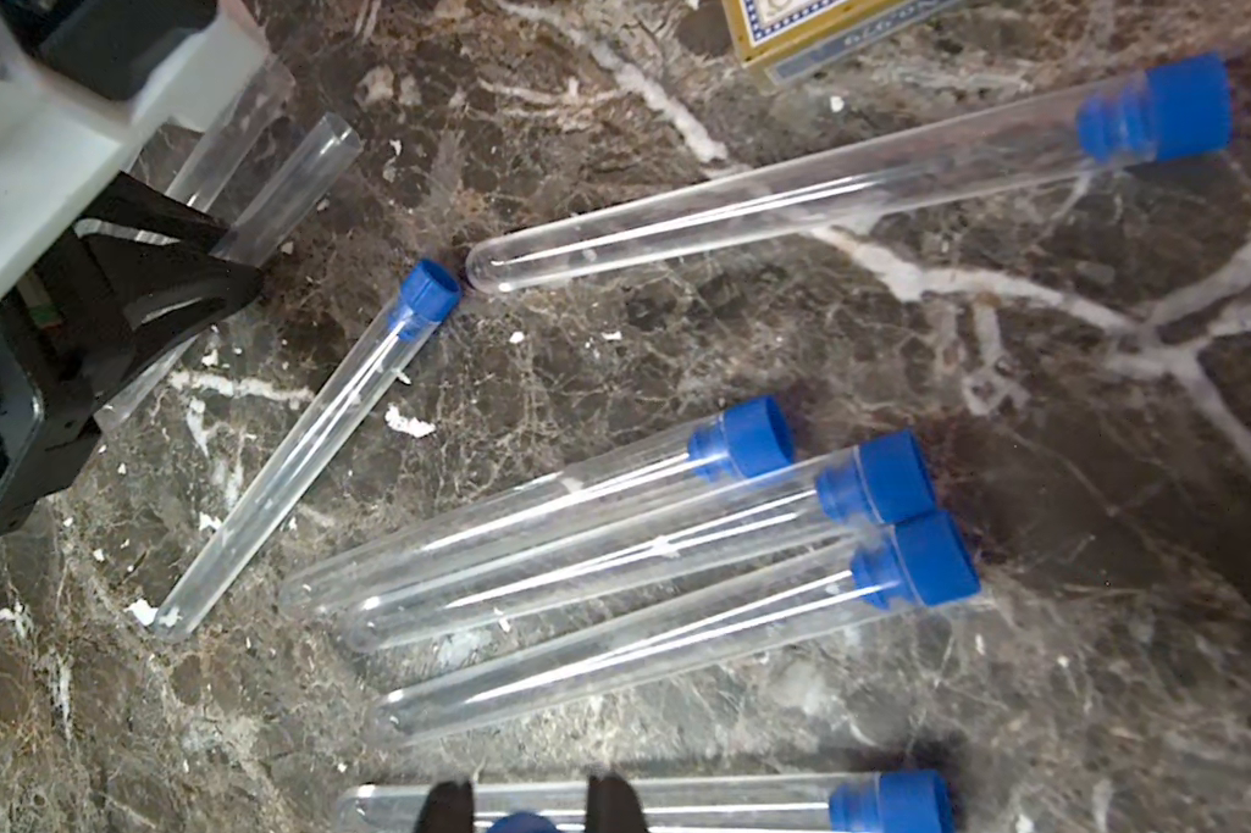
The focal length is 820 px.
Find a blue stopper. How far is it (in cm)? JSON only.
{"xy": [889, 811], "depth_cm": 15.2}
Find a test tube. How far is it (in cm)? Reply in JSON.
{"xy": [1150, 115], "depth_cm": 14.1}
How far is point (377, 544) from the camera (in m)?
0.240
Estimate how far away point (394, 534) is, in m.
0.239
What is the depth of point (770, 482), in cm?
17.6
